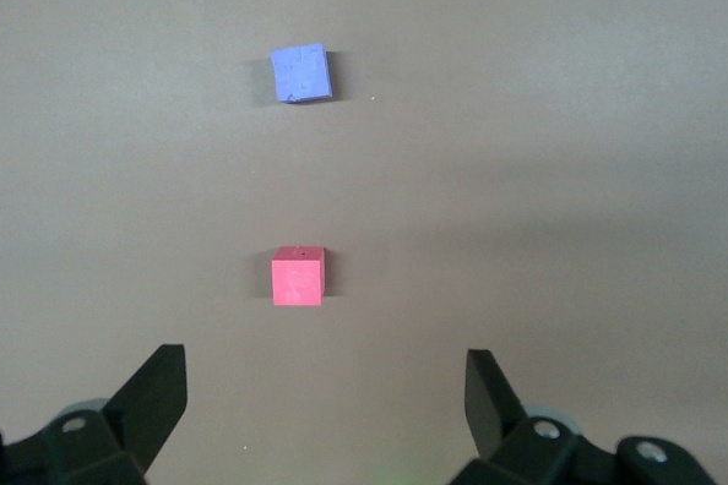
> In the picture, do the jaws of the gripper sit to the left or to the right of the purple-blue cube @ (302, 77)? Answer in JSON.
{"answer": "right"}
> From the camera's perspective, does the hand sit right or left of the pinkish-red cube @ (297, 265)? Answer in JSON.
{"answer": "right"}
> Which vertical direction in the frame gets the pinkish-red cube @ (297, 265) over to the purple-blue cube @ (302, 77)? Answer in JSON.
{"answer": "up"}
